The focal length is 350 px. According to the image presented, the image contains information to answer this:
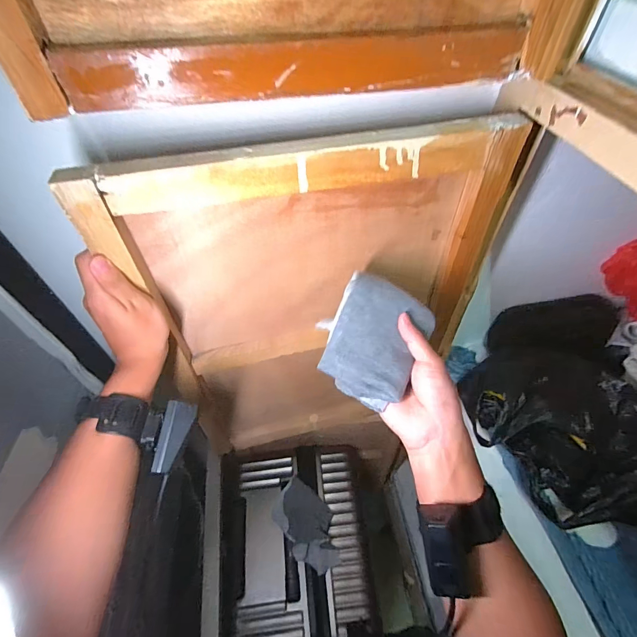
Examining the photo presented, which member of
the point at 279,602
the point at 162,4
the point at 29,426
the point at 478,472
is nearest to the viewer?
the point at 162,4

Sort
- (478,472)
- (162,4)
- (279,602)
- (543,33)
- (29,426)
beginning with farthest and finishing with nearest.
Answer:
(279,602), (29,426), (478,472), (543,33), (162,4)

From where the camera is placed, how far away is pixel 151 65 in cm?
24.3

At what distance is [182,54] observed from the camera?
0.242 m

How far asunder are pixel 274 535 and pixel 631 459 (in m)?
0.628

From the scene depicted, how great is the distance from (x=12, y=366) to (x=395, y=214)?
451 millimetres

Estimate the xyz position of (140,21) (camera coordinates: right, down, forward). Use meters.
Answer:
(-0.122, -0.204, 0.242)

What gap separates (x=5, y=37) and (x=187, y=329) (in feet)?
0.975

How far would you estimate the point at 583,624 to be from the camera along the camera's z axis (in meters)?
0.487

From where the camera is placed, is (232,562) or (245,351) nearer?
(245,351)

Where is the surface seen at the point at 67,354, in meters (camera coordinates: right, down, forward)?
(-0.329, 0.047, 0.463)

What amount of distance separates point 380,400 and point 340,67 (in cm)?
28.8

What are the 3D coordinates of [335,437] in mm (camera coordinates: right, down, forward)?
(42, 298, 883)

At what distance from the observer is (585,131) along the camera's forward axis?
0.884ft

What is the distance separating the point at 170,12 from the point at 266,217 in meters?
0.163

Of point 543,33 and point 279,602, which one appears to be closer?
point 543,33

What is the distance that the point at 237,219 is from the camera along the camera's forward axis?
13.70 inches

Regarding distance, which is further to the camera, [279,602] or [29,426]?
[279,602]

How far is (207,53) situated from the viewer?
243 mm

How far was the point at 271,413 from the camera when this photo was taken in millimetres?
661

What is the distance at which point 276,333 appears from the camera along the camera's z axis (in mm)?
486

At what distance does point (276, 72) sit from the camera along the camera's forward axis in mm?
258
